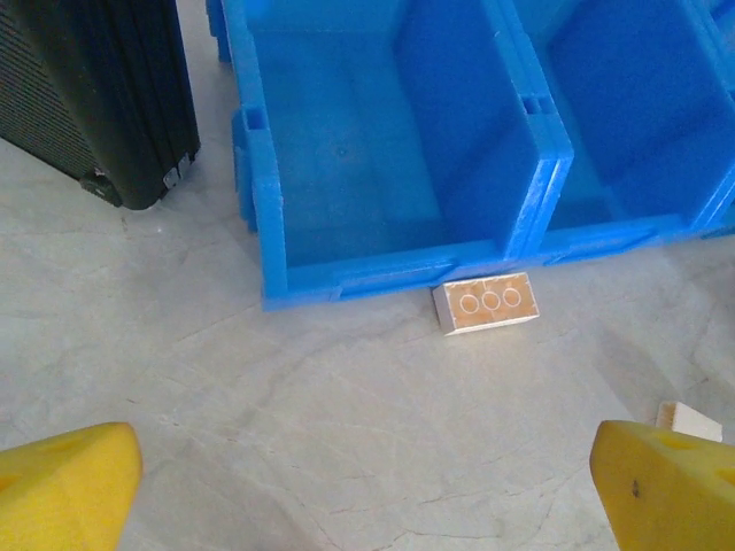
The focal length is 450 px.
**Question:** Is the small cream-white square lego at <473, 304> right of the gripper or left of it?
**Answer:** right

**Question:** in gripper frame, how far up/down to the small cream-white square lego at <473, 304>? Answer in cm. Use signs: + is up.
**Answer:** -7.3

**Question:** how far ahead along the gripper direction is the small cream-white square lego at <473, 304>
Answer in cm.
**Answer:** 18.8

